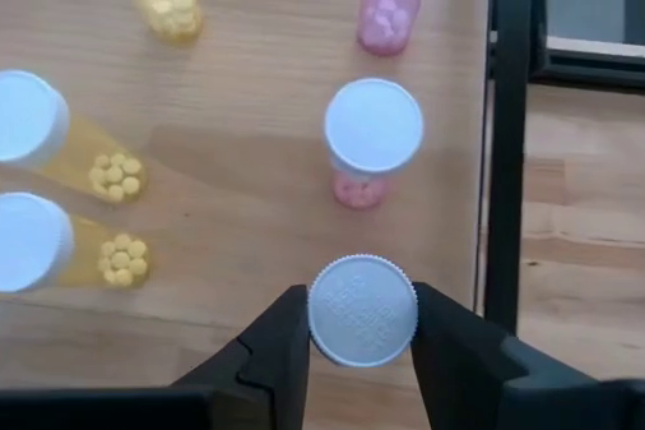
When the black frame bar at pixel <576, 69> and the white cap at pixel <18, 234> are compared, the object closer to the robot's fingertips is the white cap.
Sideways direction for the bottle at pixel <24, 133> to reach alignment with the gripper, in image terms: right.
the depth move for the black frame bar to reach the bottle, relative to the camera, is closer
